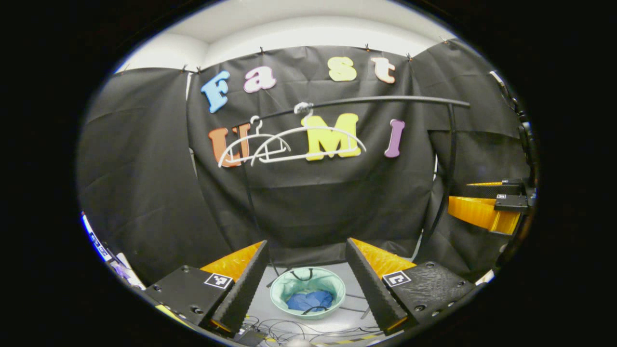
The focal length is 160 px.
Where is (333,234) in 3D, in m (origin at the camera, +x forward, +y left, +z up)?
(1.047, -0.183, -0.469)

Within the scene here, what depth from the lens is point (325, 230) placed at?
1031mm

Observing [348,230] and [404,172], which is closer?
[404,172]

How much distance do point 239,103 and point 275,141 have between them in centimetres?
38.1

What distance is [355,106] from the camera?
78.7 centimetres

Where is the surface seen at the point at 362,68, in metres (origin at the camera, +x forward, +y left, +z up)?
(0.696, -0.342, 0.788)

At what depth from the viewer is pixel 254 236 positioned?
1.06 metres

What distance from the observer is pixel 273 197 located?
0.95 m

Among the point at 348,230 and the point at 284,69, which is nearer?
the point at 284,69

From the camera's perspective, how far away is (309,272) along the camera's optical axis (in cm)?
65.9

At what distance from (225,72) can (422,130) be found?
136.3 cm

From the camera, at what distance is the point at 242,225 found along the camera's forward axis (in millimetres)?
1027

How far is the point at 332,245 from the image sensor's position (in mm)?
1074

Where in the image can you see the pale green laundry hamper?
(332, 282)

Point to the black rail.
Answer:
[379, 99]

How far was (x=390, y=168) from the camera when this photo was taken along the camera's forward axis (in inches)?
33.47

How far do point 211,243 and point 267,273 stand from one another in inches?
21.36

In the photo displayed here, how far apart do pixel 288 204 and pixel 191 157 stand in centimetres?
80.3
